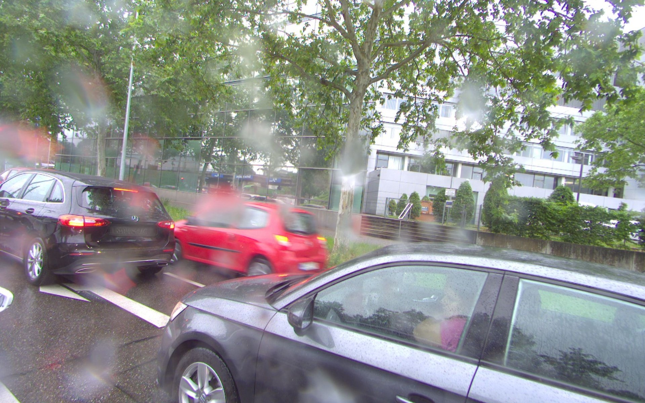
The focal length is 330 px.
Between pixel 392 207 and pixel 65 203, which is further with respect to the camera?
pixel 392 207

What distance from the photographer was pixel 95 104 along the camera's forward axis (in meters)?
17.0

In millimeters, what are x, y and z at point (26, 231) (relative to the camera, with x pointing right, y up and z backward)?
(-3996, -274, -4452)

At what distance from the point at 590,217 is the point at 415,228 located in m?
7.71

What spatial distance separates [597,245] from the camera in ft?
46.4

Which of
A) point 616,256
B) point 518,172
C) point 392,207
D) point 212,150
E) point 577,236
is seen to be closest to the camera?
point 518,172

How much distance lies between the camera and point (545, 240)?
14.7 metres

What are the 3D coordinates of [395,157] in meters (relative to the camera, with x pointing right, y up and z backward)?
(9.77, 6.98, -45.30)

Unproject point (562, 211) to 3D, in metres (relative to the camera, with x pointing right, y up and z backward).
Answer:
(12.13, -0.04, -16.83)

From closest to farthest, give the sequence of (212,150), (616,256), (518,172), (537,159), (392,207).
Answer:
(518,172) → (616,256) → (392,207) → (212,150) → (537,159)

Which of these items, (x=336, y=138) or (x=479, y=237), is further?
(x=479, y=237)

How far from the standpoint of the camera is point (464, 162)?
146 ft

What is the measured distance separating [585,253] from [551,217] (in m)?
1.88

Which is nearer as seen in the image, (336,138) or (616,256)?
(336,138)

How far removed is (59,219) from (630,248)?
1889 centimetres

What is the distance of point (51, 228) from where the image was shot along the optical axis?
4.31 meters

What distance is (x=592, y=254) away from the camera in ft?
45.4

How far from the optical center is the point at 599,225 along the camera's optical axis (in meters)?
14.1

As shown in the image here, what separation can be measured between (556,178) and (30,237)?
56917 millimetres

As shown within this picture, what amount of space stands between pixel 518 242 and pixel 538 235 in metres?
2.96

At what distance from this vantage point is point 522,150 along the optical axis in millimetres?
9379

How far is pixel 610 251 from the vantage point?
44.4 feet

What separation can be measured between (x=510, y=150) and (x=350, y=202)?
14.5ft
